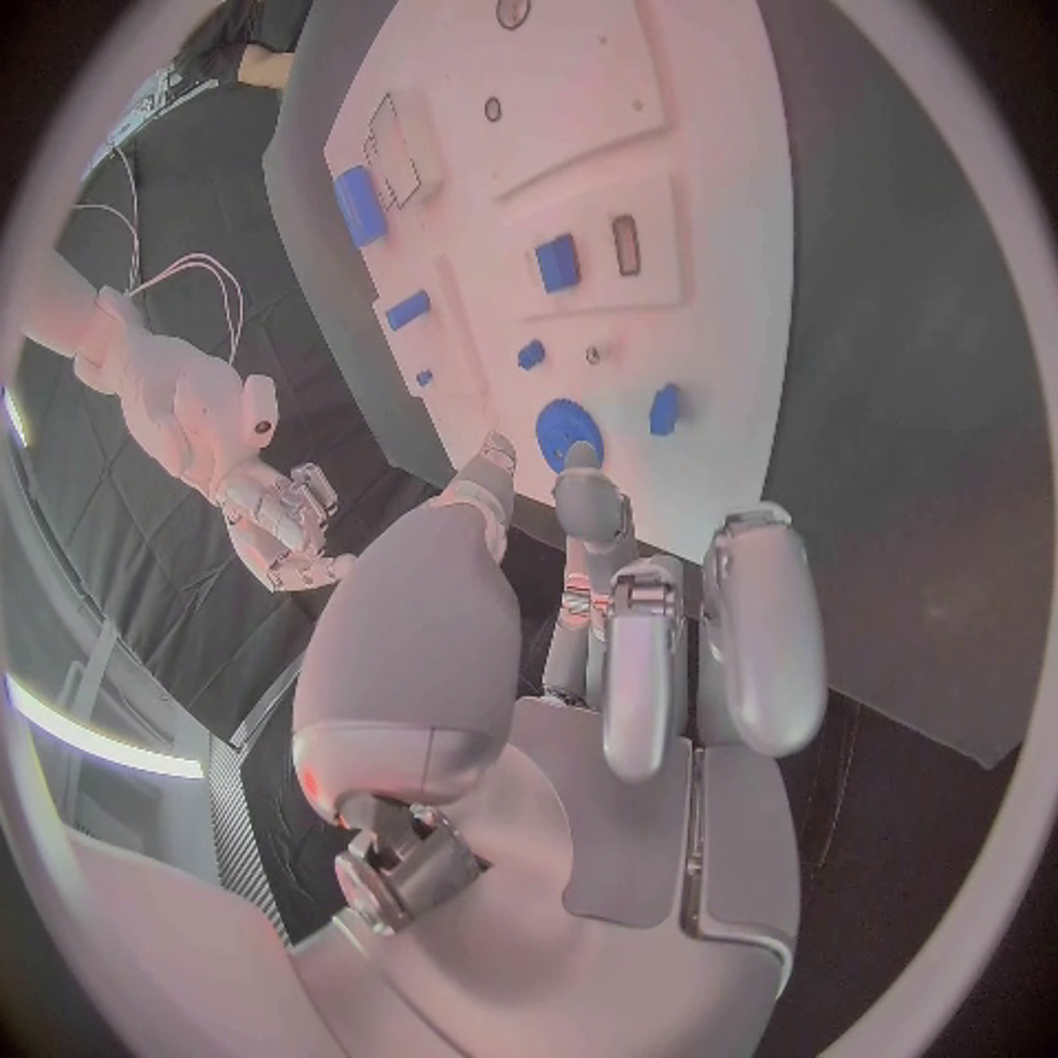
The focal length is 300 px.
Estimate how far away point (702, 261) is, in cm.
10.0
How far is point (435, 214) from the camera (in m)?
0.169
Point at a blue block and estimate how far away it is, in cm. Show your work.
Location: (556, 258)
Edges: (553, 242), (564, 287)
Size in the image = sqrt((564 - 553)**2 + (287 - 242)**2) = 46 px
Real size ~ 1.9 cm
Distance = focal length * real size / size in the image = 300 * 1.9 / 46 = 12.4 cm
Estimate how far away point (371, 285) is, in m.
0.280
